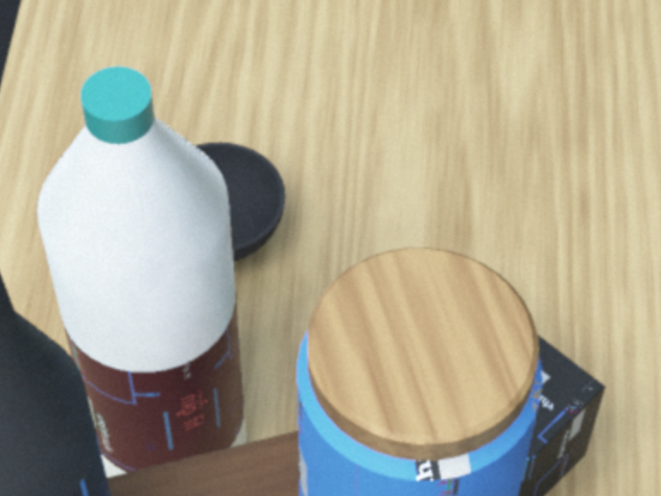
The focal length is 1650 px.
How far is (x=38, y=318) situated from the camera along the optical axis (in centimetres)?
100.7

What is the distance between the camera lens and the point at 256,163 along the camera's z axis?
1039 millimetres

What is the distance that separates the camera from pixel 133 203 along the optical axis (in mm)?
725

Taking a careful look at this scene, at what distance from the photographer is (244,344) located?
997 millimetres

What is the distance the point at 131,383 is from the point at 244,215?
0.829ft

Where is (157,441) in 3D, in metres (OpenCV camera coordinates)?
(-0.091, 0.102, 0.864)

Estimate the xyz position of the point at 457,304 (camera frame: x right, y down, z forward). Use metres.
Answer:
(0.041, 0.018, 0.528)

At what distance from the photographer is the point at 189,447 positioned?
2.873ft

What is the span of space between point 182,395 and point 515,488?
30.1 cm

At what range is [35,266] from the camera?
1.029 metres

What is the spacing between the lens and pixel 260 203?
3.429 ft

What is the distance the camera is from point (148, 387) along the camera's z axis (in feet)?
2.681

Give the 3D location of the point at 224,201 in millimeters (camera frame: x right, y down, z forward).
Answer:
(-49, -21, 765)

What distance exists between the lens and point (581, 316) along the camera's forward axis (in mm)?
1011
